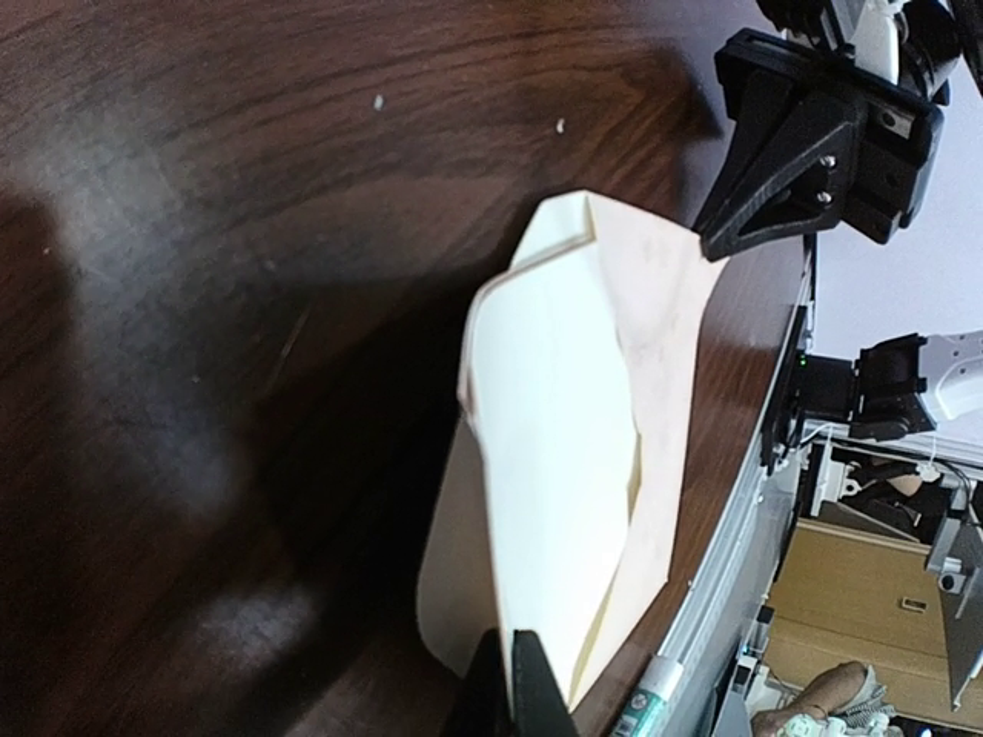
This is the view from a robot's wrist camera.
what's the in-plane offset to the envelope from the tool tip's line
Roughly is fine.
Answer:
Right: 11 millimeters, up: 4 millimeters
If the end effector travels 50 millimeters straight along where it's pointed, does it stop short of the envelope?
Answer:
No
